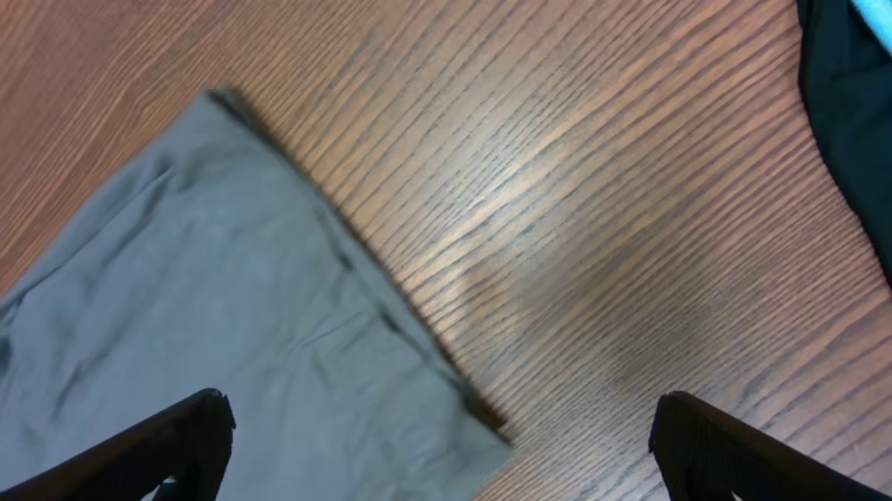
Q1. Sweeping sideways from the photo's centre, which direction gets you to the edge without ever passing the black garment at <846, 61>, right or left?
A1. left

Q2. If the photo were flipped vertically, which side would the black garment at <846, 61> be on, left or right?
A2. right

